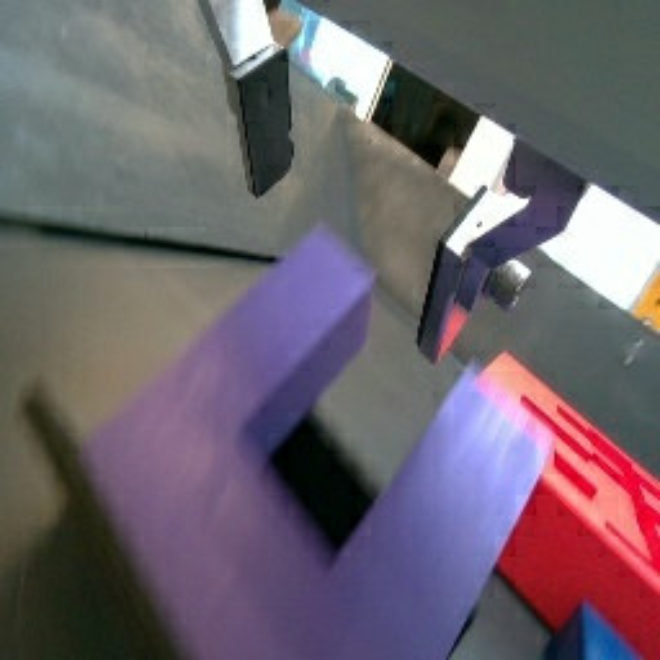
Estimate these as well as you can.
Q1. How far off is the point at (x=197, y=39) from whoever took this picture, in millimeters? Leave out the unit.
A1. 375

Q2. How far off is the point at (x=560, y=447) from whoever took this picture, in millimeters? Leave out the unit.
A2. 292

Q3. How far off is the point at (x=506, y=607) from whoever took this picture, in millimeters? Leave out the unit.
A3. 223

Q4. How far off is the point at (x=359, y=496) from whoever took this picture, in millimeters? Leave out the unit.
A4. 145

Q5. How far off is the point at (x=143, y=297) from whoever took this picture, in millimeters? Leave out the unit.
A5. 251

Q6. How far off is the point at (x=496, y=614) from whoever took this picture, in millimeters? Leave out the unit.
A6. 214

